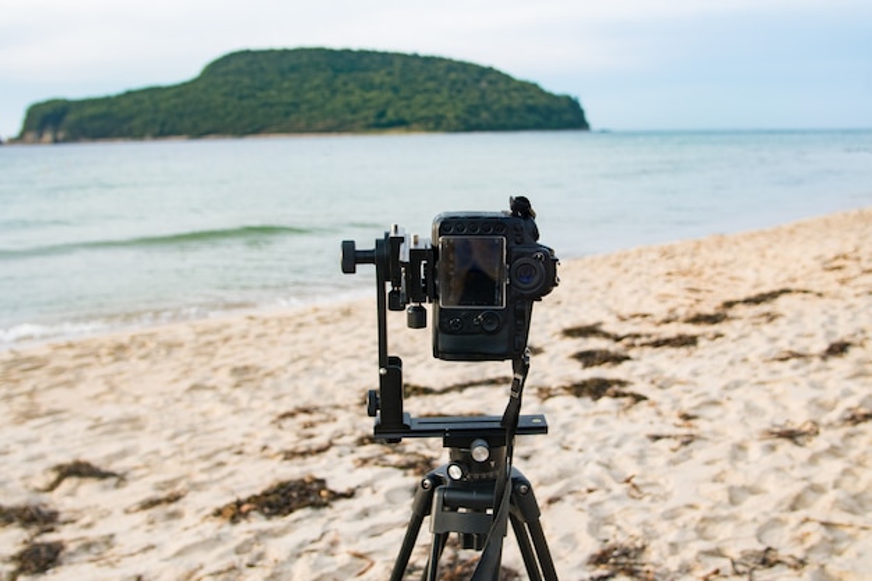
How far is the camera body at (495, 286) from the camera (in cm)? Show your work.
Endpoints: (494, 212), (494, 360)
Real span ≈ 30.4 cm
Apparent span = 360 − 212 = 148 px
Focal length ≈ 780 px
Distance = focal length × real span ÷ apparent span = 780 × 30.4 ÷ 148 = 160.2 cm
